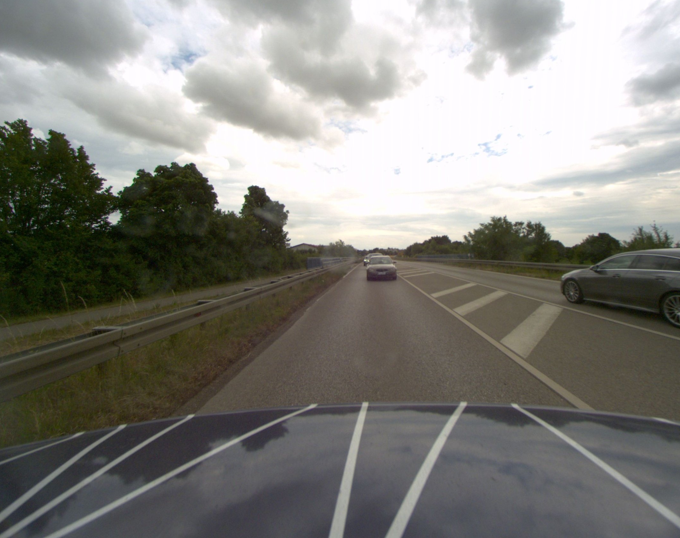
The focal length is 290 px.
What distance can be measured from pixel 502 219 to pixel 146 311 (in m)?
28.7

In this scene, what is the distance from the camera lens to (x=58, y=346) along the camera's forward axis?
823 cm

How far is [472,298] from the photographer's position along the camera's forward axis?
9.83 meters

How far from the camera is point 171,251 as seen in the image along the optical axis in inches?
664

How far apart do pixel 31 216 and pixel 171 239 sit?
266 inches

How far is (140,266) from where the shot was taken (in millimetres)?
15519

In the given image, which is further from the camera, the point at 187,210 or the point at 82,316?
the point at 187,210

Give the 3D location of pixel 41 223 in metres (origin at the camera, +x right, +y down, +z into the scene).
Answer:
(-13.24, -2.09, 14.26)

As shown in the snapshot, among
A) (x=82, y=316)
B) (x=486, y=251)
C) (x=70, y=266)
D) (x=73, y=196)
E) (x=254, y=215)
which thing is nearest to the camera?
(x=82, y=316)

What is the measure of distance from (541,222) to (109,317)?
33081mm

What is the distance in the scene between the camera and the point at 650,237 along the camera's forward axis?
36.5 feet

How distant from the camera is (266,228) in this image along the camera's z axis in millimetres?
24472

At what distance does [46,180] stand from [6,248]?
12.2 ft

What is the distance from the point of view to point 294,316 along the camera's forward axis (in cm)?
801

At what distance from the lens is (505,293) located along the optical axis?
34.0 feet

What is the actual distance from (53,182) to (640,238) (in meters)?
27.0

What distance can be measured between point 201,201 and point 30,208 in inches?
252

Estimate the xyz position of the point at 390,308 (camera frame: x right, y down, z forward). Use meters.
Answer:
(1.57, 1.19, 8.67)

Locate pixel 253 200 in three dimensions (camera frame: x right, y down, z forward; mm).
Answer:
(-6782, -5560, 23953)

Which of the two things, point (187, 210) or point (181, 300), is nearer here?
point (181, 300)

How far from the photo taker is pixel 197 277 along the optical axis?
17537 millimetres

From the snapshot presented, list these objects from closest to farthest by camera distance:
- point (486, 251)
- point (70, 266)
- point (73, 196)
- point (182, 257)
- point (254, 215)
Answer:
point (70, 266) < point (73, 196) < point (182, 257) < point (254, 215) < point (486, 251)

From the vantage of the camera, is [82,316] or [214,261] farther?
[214,261]
